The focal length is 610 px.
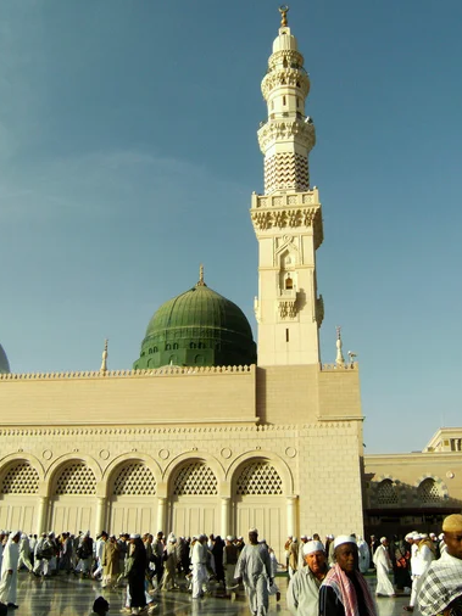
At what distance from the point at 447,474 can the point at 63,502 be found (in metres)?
18.9

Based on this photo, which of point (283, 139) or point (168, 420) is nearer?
point (168, 420)

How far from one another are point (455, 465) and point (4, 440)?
2108 cm

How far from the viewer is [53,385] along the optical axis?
23.5 meters

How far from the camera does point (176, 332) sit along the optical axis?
102 feet

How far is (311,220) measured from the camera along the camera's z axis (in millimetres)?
25046

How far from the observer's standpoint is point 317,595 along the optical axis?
13.2ft

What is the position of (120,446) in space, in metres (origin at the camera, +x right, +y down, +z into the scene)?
(-3.71, 4.62, 20.23)

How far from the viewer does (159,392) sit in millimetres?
22680

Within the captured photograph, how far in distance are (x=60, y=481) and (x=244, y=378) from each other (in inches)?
291

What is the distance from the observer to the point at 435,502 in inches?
1163

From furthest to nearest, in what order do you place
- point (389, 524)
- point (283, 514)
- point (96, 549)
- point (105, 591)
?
point (389, 524) → point (283, 514) → point (96, 549) → point (105, 591)

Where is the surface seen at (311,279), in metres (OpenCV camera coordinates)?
(3.21, -1.14, 24.29)

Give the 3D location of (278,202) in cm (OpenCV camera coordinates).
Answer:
(200, -443, 2553)

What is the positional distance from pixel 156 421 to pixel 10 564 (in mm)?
13437

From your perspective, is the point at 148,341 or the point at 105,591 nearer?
the point at 105,591

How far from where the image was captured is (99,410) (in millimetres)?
22822

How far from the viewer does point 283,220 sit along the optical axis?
83.0ft

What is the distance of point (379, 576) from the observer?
11488 mm

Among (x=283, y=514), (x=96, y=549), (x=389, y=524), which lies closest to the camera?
(x=96, y=549)

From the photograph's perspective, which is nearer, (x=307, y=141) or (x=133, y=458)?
(x=133, y=458)

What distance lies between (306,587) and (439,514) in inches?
1073

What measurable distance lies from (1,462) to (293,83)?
67.1 feet
